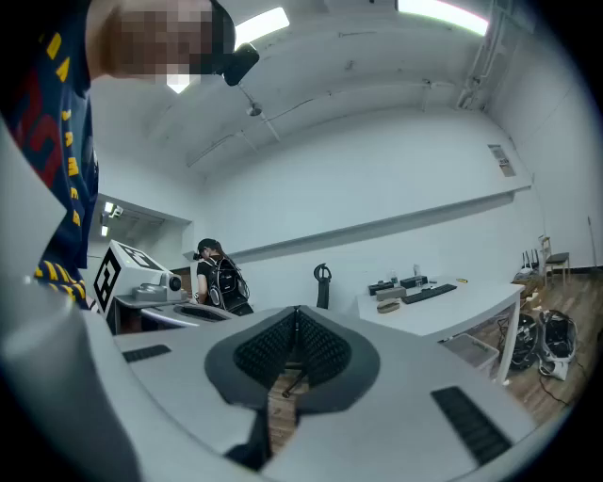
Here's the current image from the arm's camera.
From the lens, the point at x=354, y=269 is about 1.47m away.
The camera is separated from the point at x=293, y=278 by 1.69m.
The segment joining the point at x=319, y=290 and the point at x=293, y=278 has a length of 0.52m.
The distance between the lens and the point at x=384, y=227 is 1.43m.
